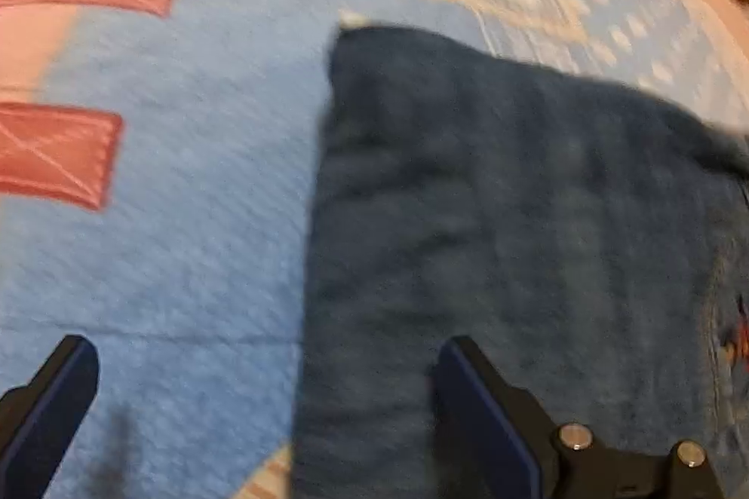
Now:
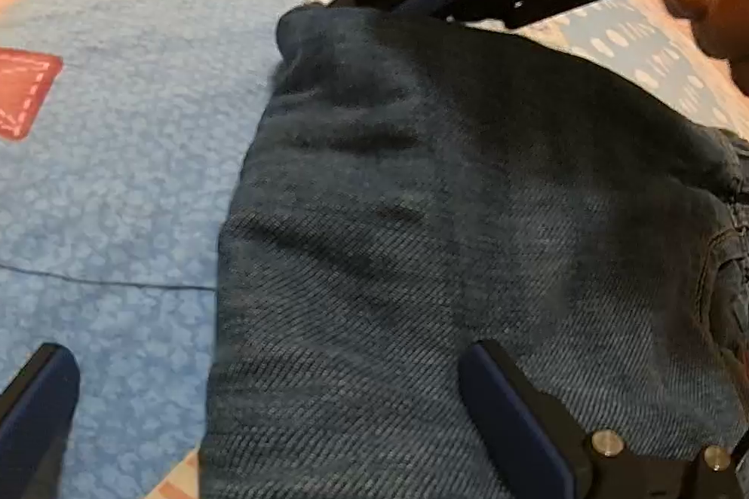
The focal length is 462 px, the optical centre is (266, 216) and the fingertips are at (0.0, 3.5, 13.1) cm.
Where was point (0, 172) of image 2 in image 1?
[89, 244]
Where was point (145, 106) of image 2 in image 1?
[208, 165]
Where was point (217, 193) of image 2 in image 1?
[278, 254]
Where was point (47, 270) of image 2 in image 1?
[148, 333]
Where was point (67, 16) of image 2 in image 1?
[117, 62]
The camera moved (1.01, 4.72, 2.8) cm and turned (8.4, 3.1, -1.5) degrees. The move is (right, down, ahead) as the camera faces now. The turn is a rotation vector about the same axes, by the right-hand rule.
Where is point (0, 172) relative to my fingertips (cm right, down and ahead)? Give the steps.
Same point in image 1: (89, 244)
Lens distortion: noticeable, but triangulation still works here
Without the rotation = (89, 244) rotated by (-8.4, -3.1, 1.5) degrees = (54, 309)
Parallax in y = 309 - 172 = 137 px
Pixels from centre = 309 - 216 = 93 px
Depth = (focal length * move down - pixels from centre * move ahead) / parallax = (462 * 4.72 - 93 * 2.8) / 137 = (2180.64 - 260.4) / 137 = 1920.24 / 137 = 14.0 cm
Right of the camera ≈ -9.2 cm
Down from the camera ≈ -1.5 cm
From the fingertips = (right, down, depth) - fingertips = (-9.2, -1.5, 14.0) - (0.0, 3.5, 13.1) = (-9.2, -5.0, 0.9) cm
Between the fingers? no
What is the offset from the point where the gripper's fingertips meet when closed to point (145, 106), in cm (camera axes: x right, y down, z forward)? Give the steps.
Same point in image 1: (208, 165)
Lens distortion: small
Without the rotation = (208, 165) rotated by (-8.4, -3.1, 1.5) degrees = (183, 231)
Parallax in y = 231 - 106 = 125 px
Pixels from centre = 231 - 216 = 15 px
Depth = (focal length * move down - pixels from centre * move ahead) / parallax = (462 * 4.72 - 15 * 2.8) / 125 = (2180.64 - 42) / 125 = 2138.64 / 125 = 17.1 cm
Right of the camera ≈ -4.7 cm
Down from the camera ≈ -4.3 cm
From the fingertips = (right, down, depth) - fingertips = (-4.7, -4.3, 17.1) - (0.0, 3.5, 13.1) = (-4.7, -7.8, 4.0) cm
Between the fingers? no
